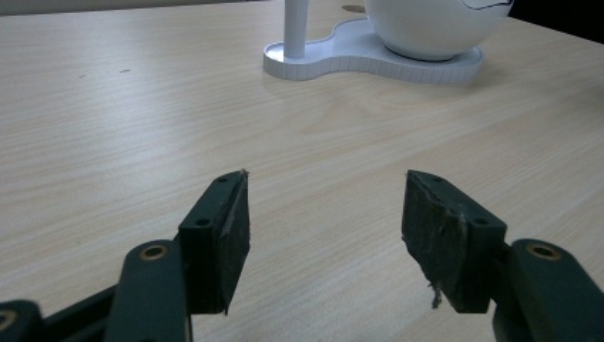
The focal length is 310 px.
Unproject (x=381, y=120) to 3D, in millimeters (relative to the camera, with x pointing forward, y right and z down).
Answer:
(241, 61, -40)

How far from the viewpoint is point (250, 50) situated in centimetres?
33.0

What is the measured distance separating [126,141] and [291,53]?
164 millimetres

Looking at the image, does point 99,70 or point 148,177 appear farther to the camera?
point 99,70

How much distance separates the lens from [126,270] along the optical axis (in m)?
0.061

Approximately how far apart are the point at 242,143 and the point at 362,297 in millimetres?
121

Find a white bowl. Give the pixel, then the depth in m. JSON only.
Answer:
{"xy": [435, 24], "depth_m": 0.261}

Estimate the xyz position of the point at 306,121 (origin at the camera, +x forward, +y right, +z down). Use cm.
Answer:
(23.1, 0.4, -3.7)

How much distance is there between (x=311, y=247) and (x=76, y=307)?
3.93 inches

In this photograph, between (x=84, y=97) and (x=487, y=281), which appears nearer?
(x=487, y=281)

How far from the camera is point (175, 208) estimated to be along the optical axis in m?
0.157

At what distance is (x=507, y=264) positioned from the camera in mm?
66

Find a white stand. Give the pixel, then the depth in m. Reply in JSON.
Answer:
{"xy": [295, 27], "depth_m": 0.273}

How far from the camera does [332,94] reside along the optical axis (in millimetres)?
267

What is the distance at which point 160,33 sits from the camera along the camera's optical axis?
350mm

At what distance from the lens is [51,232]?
0.140 meters

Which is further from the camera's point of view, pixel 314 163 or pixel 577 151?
pixel 577 151

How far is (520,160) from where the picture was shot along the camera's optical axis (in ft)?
0.709

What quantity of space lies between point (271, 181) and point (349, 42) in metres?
0.221
